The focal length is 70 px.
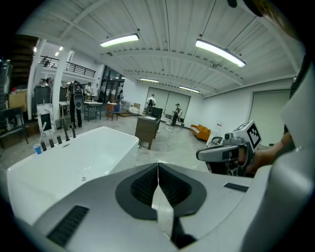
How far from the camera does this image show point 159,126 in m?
4.36

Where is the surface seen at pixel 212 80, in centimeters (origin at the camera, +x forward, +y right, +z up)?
(250.1, 243.5, 206.2)

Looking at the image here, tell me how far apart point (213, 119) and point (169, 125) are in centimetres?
276.0

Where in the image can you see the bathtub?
(69, 160)

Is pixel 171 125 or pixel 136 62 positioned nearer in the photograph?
pixel 136 62

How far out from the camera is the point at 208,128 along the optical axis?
143.28 inches

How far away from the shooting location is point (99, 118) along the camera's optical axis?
10.018 feet

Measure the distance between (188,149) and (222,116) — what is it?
228.8 centimetres

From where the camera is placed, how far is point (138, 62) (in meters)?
2.61

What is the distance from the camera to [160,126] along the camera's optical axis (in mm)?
4342

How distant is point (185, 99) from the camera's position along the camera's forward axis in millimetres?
4826

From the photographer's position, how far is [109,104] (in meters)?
3.44

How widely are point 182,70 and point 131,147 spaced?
3.47 meters

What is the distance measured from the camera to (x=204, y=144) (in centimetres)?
305.1

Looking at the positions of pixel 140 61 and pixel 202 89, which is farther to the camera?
pixel 202 89

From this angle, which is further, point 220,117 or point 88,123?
point 220,117

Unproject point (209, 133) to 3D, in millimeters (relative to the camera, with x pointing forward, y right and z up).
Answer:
(3225, 2590, -306)

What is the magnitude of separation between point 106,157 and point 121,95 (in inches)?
214.27
